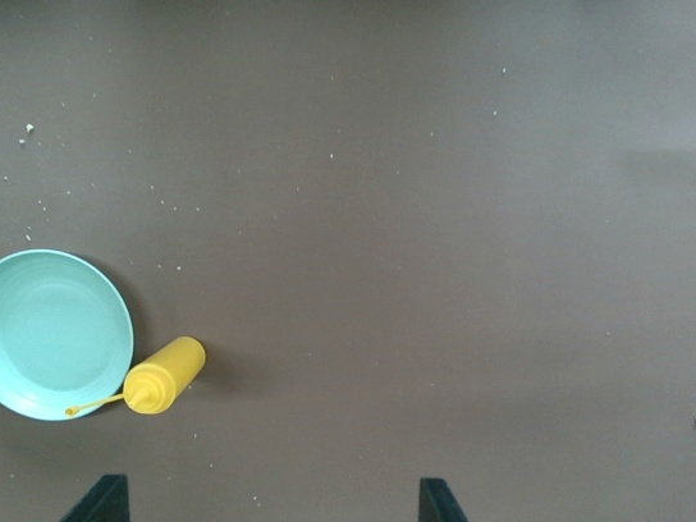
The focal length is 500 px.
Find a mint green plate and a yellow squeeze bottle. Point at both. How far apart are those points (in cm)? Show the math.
Mint green plate: at (46, 332), depth ≈ 58.1 cm
Yellow squeeze bottle: at (163, 376), depth ≈ 44.4 cm
Difference across the image ≈ 18.3 cm
Depth difference = 58.1 − 44.4 = 13.7 cm
Straight-line distance = √(difference across the image² + depth difference²) = √(18.3² + 13.7²) = 22.9 cm
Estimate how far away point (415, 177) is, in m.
0.556
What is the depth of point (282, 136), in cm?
55.2
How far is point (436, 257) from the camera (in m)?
0.568
